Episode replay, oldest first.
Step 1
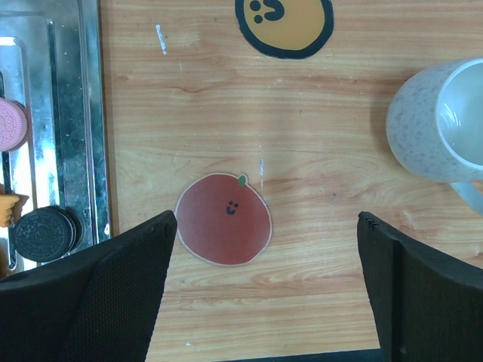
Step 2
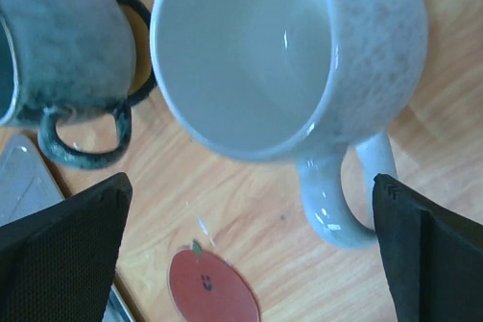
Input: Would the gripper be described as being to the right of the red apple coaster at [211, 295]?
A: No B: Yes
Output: B
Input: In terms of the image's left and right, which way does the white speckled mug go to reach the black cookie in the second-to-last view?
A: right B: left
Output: B
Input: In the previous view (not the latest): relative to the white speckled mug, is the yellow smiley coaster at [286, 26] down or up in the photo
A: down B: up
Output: B
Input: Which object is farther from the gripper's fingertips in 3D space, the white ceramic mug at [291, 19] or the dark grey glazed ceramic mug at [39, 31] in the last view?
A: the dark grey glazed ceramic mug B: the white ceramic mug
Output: A
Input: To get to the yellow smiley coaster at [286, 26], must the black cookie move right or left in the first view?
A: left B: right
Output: B
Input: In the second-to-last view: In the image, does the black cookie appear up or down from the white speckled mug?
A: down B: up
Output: A
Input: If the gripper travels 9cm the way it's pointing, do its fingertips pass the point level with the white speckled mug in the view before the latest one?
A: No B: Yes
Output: A
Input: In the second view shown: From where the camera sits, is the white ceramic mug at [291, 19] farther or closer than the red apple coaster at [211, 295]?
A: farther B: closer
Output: B
